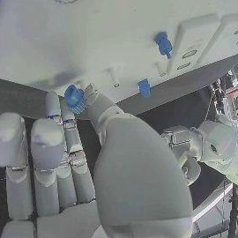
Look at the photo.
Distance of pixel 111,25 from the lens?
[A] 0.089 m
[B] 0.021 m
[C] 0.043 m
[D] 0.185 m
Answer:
[A] 0.089 m
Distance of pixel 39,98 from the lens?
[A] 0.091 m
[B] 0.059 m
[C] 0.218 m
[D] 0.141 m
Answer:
[D] 0.141 m
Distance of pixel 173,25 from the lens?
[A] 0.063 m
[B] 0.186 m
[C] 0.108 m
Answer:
[C] 0.108 m
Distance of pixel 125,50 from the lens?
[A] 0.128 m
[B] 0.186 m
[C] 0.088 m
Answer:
[A] 0.128 m
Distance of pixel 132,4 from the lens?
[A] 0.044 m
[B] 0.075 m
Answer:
[B] 0.075 m
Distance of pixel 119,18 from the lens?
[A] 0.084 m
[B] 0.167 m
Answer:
[A] 0.084 m
